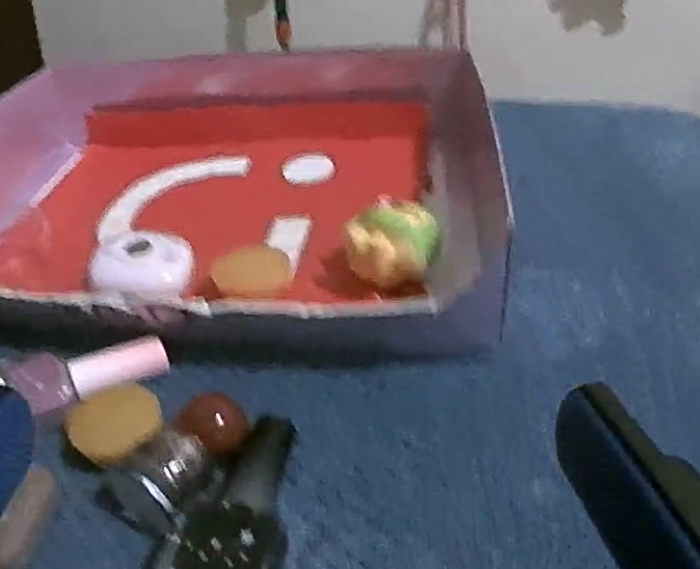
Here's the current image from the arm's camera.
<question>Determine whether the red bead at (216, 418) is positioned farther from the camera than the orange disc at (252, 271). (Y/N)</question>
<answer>N</answer>
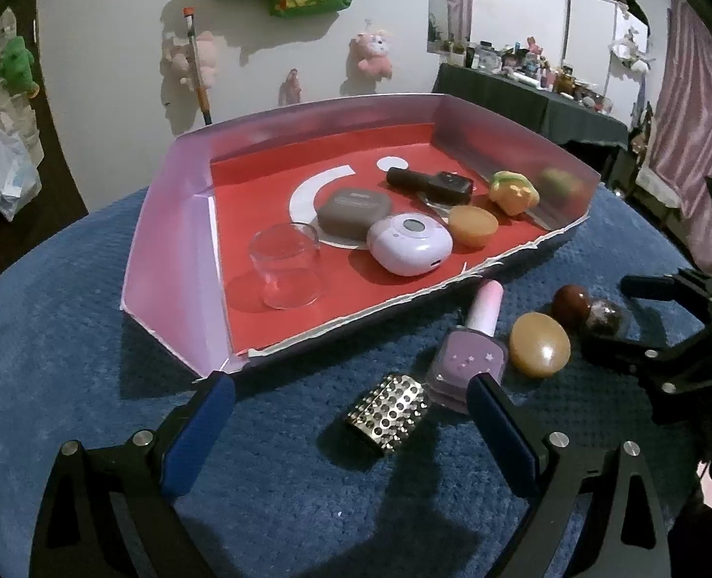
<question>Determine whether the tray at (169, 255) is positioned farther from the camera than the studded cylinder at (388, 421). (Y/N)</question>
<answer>Y</answer>
